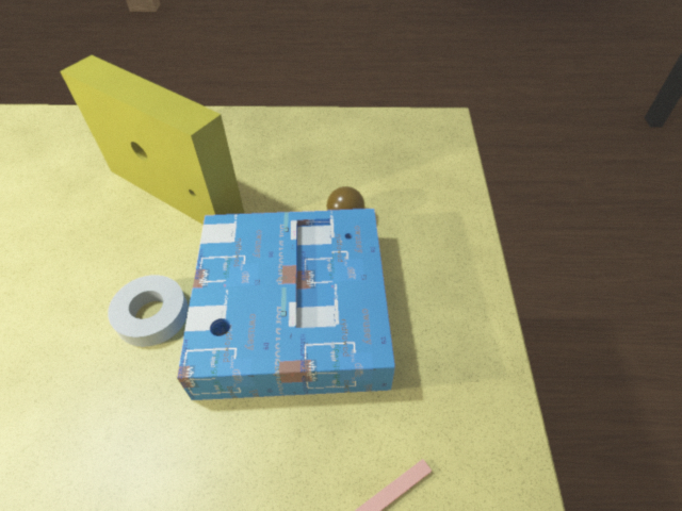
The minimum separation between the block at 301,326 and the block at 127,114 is 0.5 inches.
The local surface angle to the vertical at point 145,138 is 1 deg.
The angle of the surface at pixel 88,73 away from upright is 90 deg.
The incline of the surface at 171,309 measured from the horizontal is 0 deg.
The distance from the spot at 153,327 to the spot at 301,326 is 5.4 inches.
